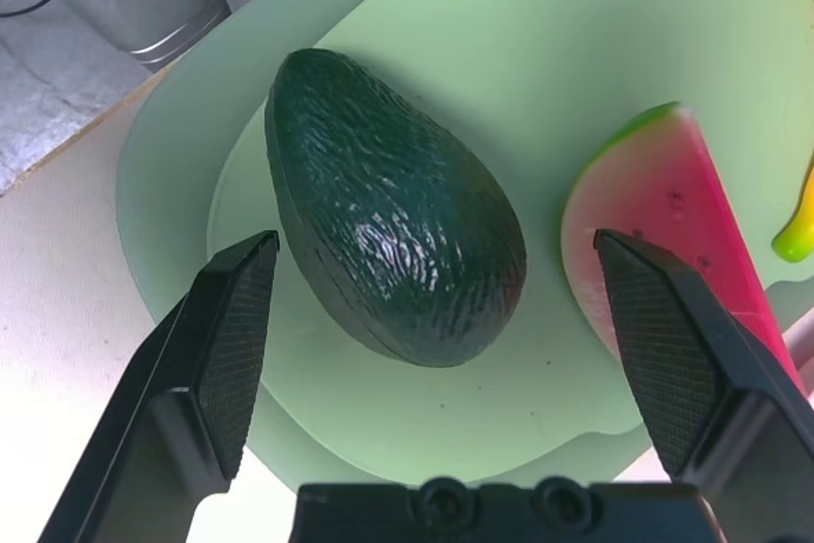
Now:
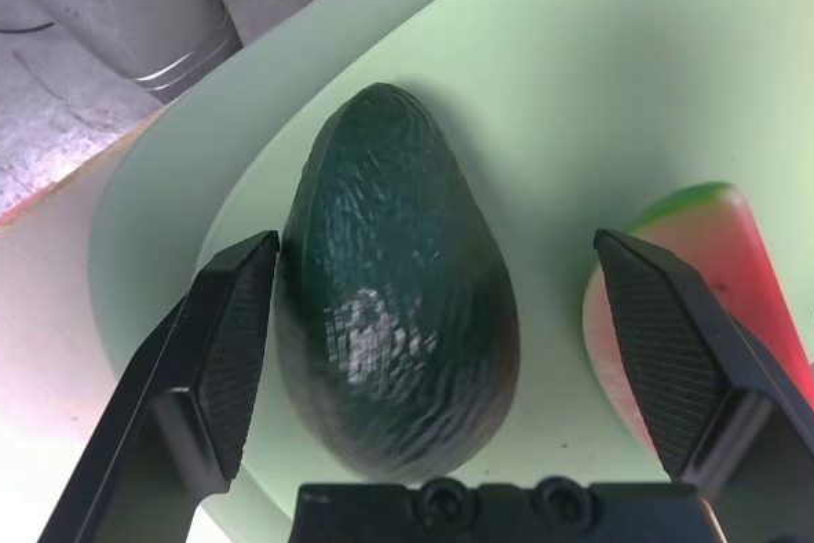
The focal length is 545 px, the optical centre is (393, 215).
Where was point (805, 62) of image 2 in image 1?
[758, 11]
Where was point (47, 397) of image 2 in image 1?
[81, 323]
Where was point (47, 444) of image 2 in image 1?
[83, 366]
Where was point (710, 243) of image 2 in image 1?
[663, 152]
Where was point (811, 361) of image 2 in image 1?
[766, 287]
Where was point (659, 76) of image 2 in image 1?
[626, 25]
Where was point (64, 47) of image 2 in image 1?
[48, 31]
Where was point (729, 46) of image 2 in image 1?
out of view
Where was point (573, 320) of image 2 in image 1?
[553, 249]
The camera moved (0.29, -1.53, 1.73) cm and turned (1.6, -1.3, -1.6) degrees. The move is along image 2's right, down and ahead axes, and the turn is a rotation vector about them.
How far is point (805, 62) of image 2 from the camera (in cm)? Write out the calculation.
In image 1: (758, 11)
Lens distortion: small
Corrected for the turn = (758, 11) rotated by (-1.6, 1.3, 1.6) degrees = (778, 36)
Disparity in x = 778 - 805 = -27 px
Pixels from centre = 778 - 393 = 385 px
Depth = (focal length * move right - pixels from centre * move ahead) / disparity = (545 * 0.29 - 385 * 1.73) / (-27) = (158.05 - 666.05) / (-27) = -508 / (-27) = 18.8 cm
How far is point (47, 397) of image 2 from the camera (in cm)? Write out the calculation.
In image 1: (81, 323)
Lens distortion: small
Corrected for the turn = (81, 323) rotated by (-1.6, 1.3, 1.6) degrees = (92, 329)
Disparity in y = 329 - 397 = -68 px
Pixels from centre = 329 - 215 = 114 px
Depth = (focal length * move down - pixels from centre * move ahead) / disparity = (545 * (-1.53) - 114 * 1.73) / (-68) = (-833.85 - 197.22) / (-68) = -1031.07 / (-68) = 15.2 cm
